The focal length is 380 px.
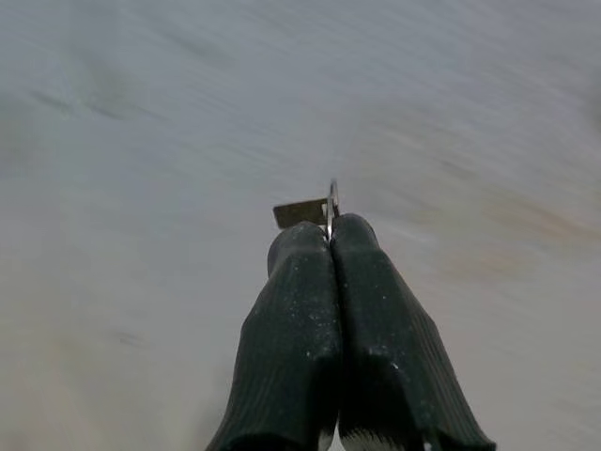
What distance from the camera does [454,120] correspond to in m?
0.144

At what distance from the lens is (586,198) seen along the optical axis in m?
0.139

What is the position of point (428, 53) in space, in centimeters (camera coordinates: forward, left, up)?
(13.7, -4.7, 6.0)

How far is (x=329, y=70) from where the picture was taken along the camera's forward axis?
0.505ft

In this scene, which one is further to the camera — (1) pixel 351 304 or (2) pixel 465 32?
(2) pixel 465 32

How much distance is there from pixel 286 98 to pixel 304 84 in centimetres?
1.0

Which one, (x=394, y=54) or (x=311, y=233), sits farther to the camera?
(x=394, y=54)

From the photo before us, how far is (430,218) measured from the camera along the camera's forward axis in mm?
160

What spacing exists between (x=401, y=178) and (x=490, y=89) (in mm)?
46

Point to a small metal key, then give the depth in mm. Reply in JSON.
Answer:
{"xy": [306, 212], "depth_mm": 167}

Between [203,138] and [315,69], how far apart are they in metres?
0.069

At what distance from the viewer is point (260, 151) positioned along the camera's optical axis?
0.180 m

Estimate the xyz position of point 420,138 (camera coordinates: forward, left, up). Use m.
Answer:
(0.152, -0.048, 0.032)

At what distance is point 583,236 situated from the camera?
143 mm

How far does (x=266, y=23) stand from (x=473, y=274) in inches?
5.32

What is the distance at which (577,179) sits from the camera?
0.449 ft

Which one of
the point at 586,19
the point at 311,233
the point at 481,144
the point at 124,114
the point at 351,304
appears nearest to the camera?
the point at 351,304

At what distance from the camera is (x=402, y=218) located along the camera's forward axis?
6.45 inches
